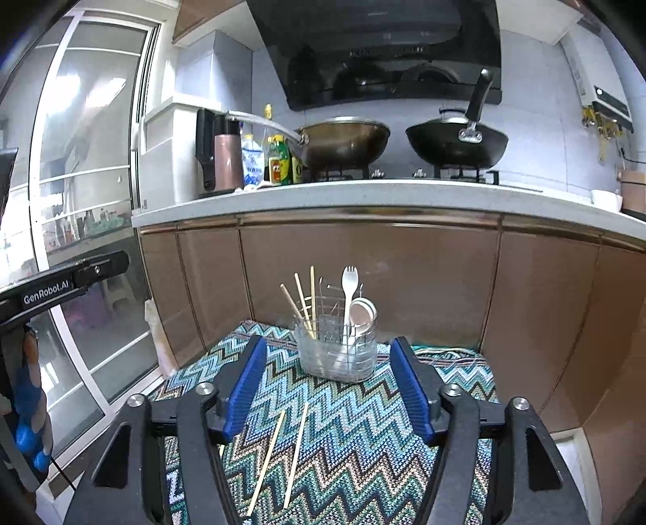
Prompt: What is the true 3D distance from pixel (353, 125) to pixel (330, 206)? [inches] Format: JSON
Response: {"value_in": 10.9}

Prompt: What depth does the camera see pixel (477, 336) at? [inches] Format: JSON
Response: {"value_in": 18.0}

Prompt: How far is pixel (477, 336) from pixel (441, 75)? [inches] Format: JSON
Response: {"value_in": 34.9}

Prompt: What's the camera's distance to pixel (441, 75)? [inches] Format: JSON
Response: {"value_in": 24.5}

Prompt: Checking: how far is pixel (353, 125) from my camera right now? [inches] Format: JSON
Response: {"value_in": 21.9}

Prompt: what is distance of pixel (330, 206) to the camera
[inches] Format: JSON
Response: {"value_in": 18.4}

